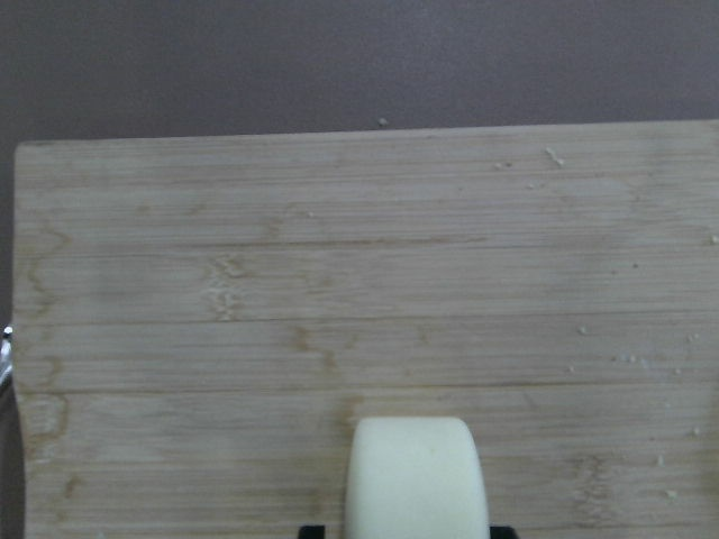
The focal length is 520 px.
[request] the depth at point (535, 319)?
[reply] 171mm
[request] Straight-line distance, point (51, 138) to point (535, 319)?
[reply] 188mm
[request] Which one is less deep in the scene, point (272, 101) or point (504, 472)?
[reply] Point (504, 472)
[request] Not the pixel distance, the real one: how far is point (504, 472) from point (510, 26)?
[reply] 160mm
[request] I'm wondering how far point (272, 101) is from point (422, 144).
[reply] 61mm
[request] What distance separates point (43, 130) from the camera?
[reply] 196mm
[request] Give me the depth of point (510, 26).
[reply] 196mm
